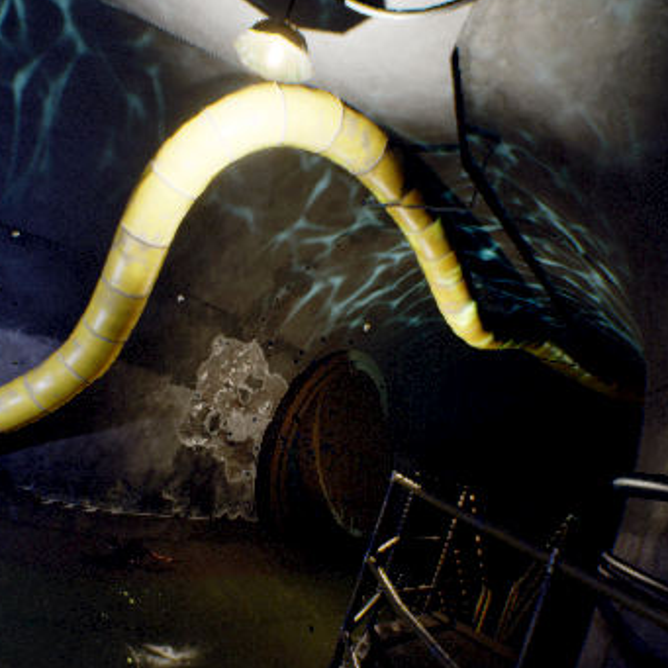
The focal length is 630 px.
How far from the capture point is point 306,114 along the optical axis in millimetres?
4755

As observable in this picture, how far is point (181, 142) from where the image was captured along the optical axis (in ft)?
15.0

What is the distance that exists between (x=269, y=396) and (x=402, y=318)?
2471 mm

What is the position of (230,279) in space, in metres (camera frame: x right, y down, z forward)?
(-1.19, -0.58, 7.01)

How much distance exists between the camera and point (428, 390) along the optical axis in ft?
39.2

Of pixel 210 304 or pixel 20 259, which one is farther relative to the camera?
pixel 210 304

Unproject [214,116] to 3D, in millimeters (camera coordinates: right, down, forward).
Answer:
(-872, -1506, 4552)

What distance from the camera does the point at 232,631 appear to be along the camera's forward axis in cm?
616

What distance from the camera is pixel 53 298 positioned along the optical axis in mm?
6021

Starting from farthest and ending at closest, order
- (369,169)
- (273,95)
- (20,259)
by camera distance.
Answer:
1. (20,259)
2. (369,169)
3. (273,95)

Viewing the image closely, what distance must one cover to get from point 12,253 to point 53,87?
5.19 feet

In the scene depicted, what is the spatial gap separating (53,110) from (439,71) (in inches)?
132

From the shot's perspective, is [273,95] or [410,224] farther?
[410,224]

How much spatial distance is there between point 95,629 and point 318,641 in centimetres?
280

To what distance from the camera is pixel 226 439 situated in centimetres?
780

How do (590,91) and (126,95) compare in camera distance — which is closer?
(590,91)

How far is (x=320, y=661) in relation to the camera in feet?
20.5

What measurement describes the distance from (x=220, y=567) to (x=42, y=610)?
2819 millimetres

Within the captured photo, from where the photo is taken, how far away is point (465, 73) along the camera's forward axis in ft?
14.7

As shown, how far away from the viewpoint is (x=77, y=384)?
5348 millimetres

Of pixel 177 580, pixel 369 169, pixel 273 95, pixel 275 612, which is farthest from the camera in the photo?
pixel 275 612

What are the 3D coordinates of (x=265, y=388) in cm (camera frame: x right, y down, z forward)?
(-94, 75, 823)

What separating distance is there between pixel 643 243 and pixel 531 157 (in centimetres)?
118
